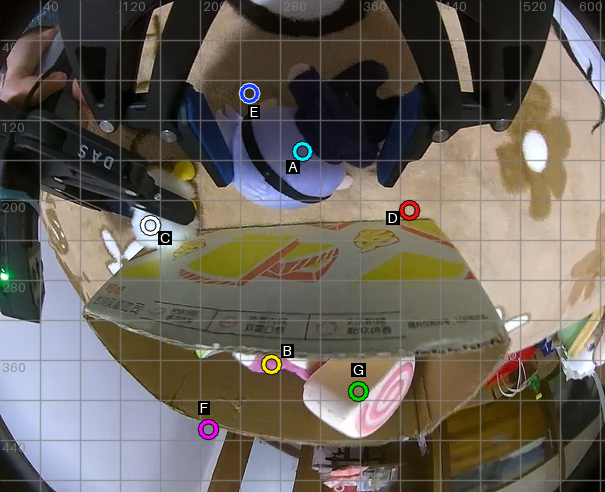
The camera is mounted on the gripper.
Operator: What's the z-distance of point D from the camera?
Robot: approximately 150 millimeters
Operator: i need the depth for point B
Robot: approximately 166 millimeters
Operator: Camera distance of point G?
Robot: approximately 123 millimeters
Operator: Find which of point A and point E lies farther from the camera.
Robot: point E
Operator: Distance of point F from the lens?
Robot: approximately 1309 millimeters
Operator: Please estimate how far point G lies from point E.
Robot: approximately 202 millimeters
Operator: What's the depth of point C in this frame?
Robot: approximately 141 millimeters
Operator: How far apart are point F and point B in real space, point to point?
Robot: approximately 1935 millimeters
